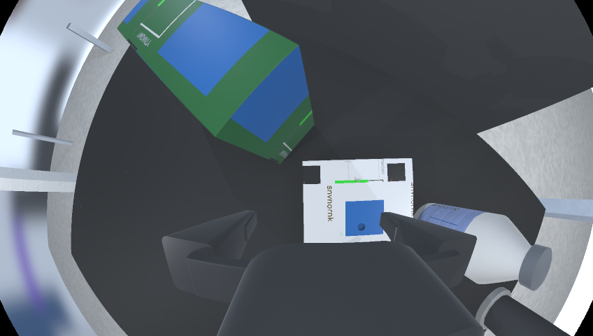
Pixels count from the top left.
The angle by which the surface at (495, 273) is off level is 64 deg.
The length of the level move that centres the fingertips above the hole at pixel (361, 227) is 2 in.
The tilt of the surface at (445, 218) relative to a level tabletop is 90 deg.
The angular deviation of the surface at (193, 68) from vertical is 90 deg.
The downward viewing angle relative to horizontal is 81 deg.
